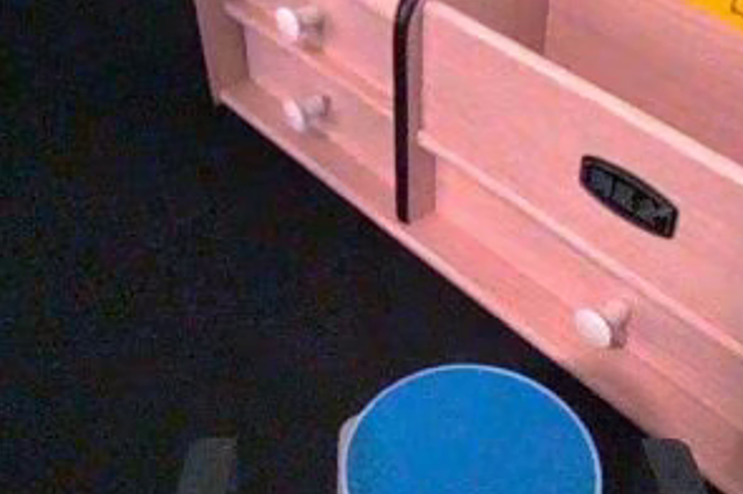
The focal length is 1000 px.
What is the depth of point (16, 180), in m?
0.367
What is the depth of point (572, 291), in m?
0.296
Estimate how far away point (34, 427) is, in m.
0.282
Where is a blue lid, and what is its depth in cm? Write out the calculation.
Position in the image: (474, 470)
Endpoints: (346, 475), (598, 475)
Apparent size = 598 - 346 = 252 px
Real size ≈ 5.2 cm
Depth = focal length * real size / apparent size = 1000 * 5.2 / 252 = 20.6 cm
